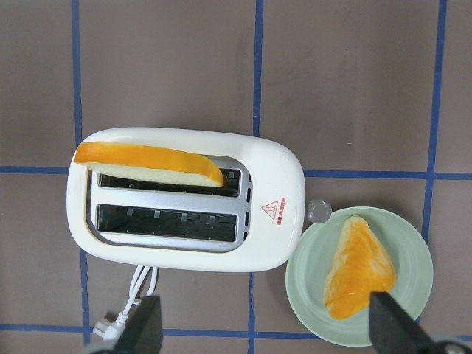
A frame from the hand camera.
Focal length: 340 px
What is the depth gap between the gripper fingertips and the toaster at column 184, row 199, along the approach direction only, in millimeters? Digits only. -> 157
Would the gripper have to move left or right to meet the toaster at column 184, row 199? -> left
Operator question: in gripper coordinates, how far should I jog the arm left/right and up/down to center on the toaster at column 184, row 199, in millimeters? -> left: 62 and up: 24
